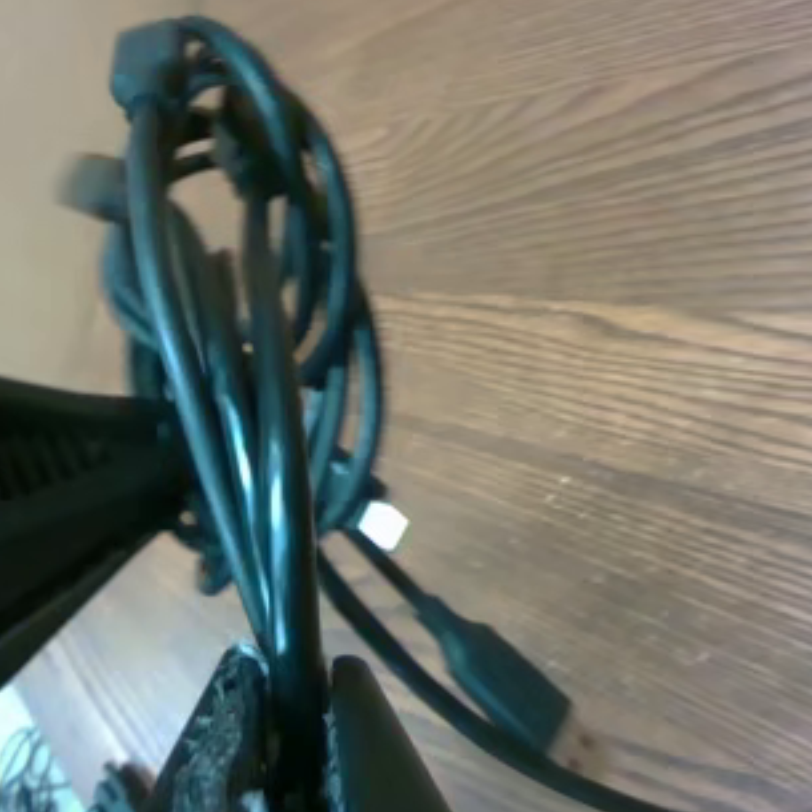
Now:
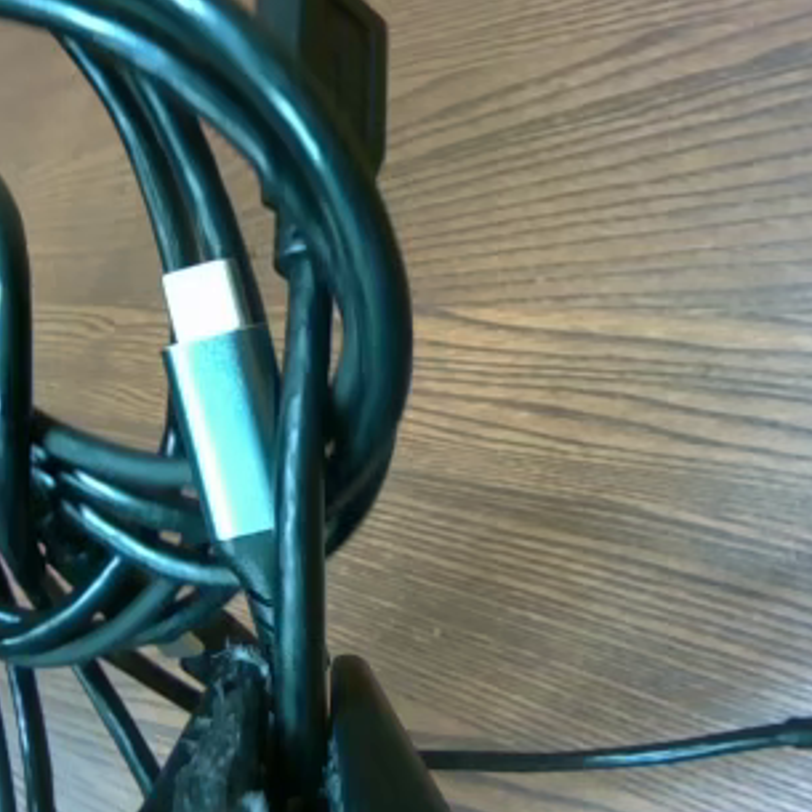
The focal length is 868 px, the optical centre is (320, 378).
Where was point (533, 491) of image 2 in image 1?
out of view
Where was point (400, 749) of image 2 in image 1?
on the gripper
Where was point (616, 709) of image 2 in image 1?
out of view
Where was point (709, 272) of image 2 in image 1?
out of view
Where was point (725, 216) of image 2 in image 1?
out of view
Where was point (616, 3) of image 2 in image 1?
out of view
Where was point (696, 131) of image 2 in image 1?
out of view
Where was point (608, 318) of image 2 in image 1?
out of view
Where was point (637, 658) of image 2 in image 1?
out of view
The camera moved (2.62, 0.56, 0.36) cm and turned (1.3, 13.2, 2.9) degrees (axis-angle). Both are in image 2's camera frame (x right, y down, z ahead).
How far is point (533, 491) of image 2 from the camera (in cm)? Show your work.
Match in image 1: out of view, so can't triangulate
Depth by eye ≈ 32.8 cm
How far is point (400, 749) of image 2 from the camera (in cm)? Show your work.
Match in image 1: it moves with the camera, so can't triangulate
Depth by eye ≈ 7.1 cm
